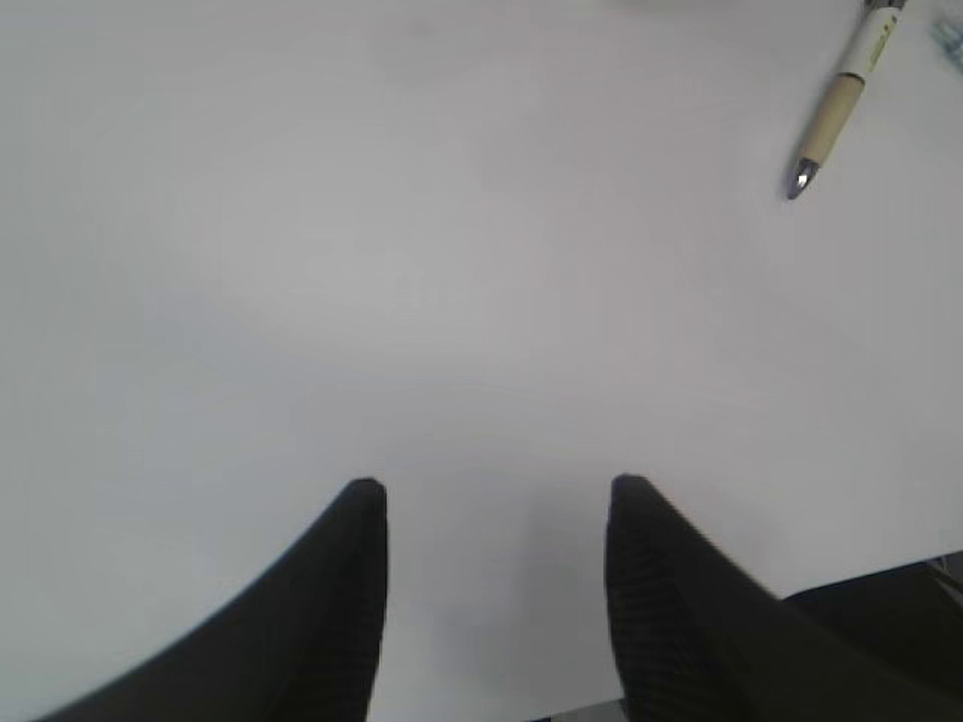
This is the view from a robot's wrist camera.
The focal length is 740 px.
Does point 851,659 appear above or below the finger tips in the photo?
Below.
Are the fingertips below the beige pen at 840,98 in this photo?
Yes.
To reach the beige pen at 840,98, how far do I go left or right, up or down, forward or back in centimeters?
14.0 centimetres right, 5.4 centimetres up and 21.4 centimetres forward.
